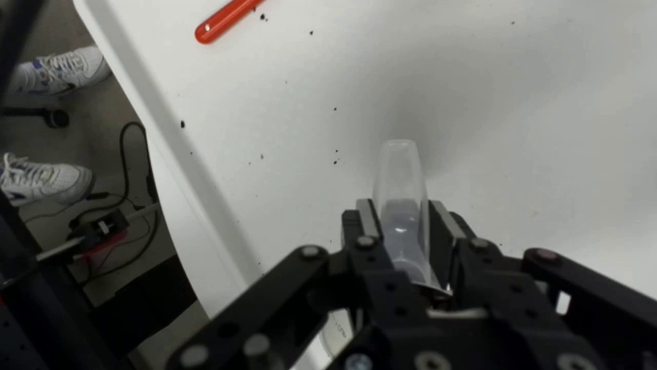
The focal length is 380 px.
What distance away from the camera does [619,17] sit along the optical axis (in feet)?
0.938

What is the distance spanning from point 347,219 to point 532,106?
0.233m

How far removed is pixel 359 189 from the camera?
348 mm

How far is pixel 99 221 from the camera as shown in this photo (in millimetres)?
387

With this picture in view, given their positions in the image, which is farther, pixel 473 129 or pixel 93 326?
pixel 93 326

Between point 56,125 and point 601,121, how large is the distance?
148.9 cm

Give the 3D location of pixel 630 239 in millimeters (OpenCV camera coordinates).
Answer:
(246, 45, 307)

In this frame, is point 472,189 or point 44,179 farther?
point 44,179

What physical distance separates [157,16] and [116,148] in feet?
3.491

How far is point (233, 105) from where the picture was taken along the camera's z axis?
1.174 ft

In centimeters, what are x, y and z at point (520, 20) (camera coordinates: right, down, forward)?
(15.2, -13.0, 29.8)

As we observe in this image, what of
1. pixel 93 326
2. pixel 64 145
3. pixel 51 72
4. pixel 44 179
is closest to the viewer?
pixel 93 326

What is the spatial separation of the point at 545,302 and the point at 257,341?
2.78 inches

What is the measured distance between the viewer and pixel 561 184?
1.017 ft

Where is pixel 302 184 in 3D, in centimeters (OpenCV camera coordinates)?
(-2.4, 0.0, 35.8)

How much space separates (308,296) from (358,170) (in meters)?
0.240

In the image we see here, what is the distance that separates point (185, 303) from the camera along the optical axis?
57.7 cm

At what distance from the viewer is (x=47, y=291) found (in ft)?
1.143

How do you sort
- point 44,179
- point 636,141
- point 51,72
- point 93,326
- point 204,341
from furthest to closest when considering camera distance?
point 51,72, point 44,179, point 93,326, point 636,141, point 204,341

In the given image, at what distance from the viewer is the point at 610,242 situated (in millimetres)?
310

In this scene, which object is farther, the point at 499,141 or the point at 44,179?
the point at 44,179

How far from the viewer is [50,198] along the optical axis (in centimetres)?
98.4

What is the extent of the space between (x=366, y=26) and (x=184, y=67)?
6.94 inches
